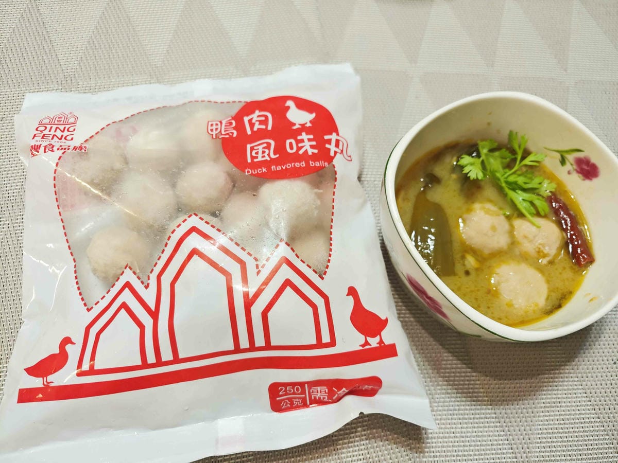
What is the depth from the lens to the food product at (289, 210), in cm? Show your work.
Edges: (259, 200), (320, 200)
Actual size across the line of sight ≈ 3.3 cm
Apparent size = 320 - 259 = 61 px
Focal length ≈ 410 px
Distance from the camera = focal length * actual size / apparent size = 410 * 3.3 / 61 = 22.2 cm
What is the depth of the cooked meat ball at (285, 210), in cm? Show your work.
Edges: (288, 179), (288, 242)
Actual size across the line of sight ≈ 3.4 cm
Apparent size = 242 - 179 = 63 px
Distance from the camera = focal length * actual size / apparent size = 410 * 3.4 / 63 = 22.1 cm
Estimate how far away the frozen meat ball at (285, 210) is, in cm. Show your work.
Edges: (289, 179), (289, 242)
Actual size across the line of sight ≈ 3.4 cm
Apparent size = 242 - 179 = 63 px
Distance from the camera = focal length * actual size / apparent size = 410 * 3.4 / 63 = 22.1 cm
